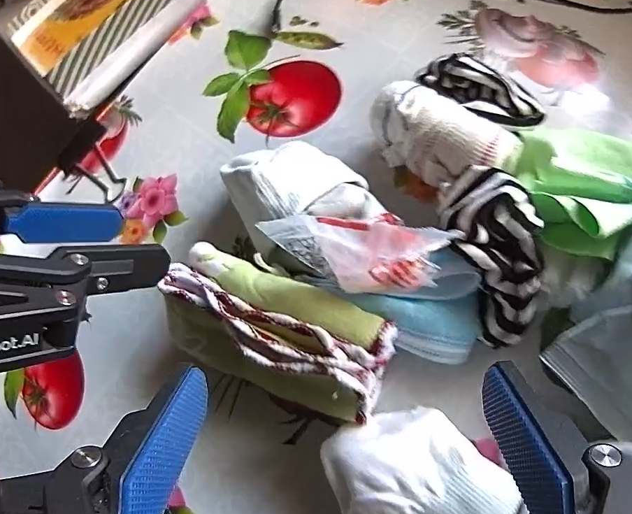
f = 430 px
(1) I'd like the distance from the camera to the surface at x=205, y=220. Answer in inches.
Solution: roughly 10.1 inches
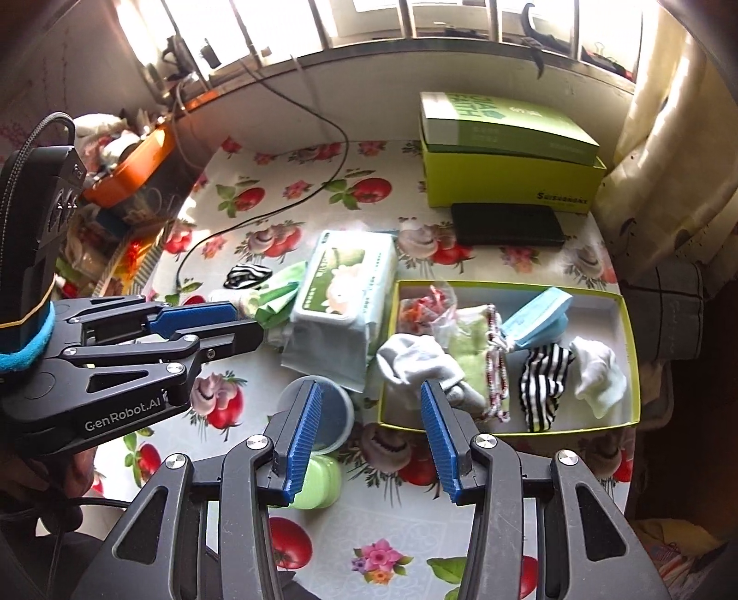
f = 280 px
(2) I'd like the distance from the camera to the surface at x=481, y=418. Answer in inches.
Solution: roughly 8.6 inches
